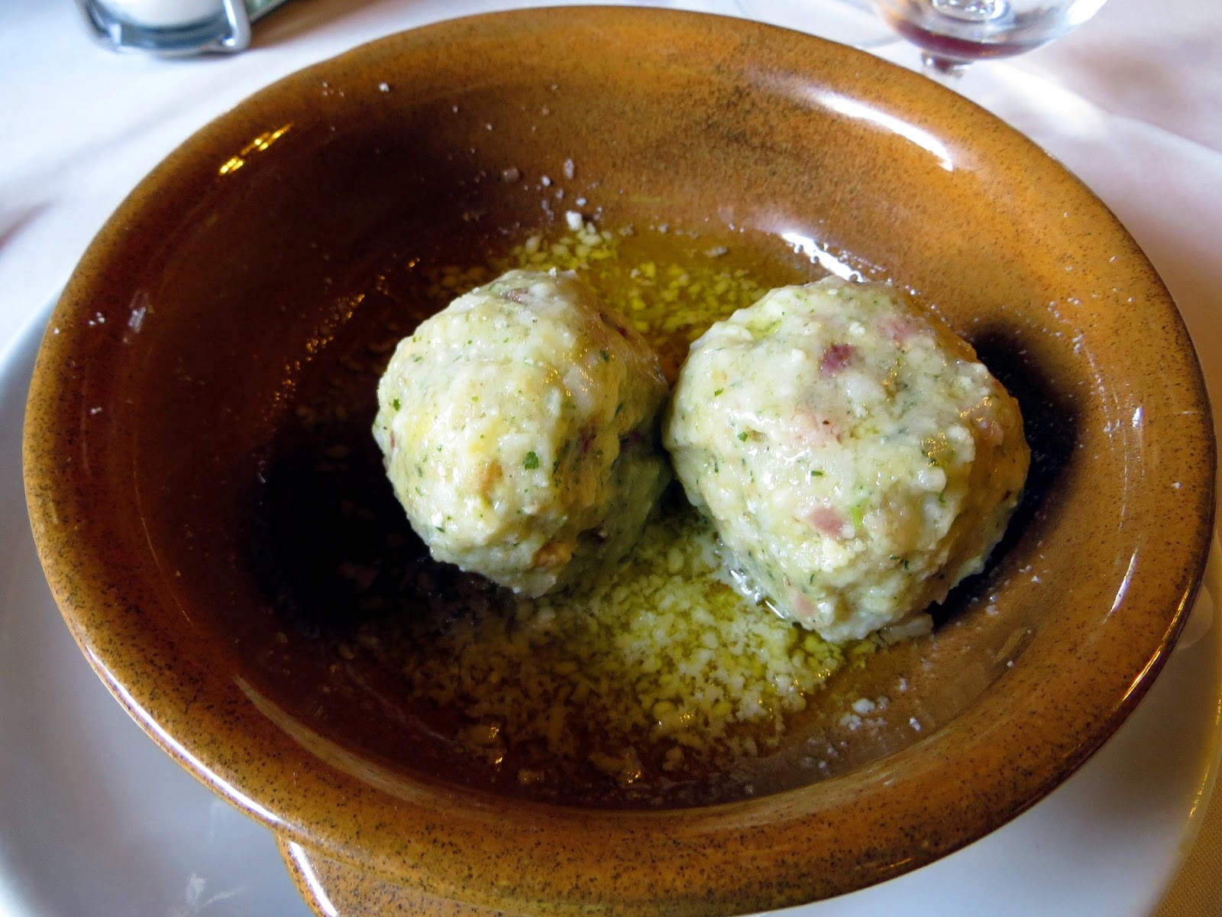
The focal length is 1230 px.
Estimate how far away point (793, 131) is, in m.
0.280
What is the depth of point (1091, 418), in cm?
22.8
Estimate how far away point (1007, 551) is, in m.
0.234
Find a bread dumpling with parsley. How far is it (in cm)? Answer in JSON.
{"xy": [846, 454], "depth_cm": 20.9}
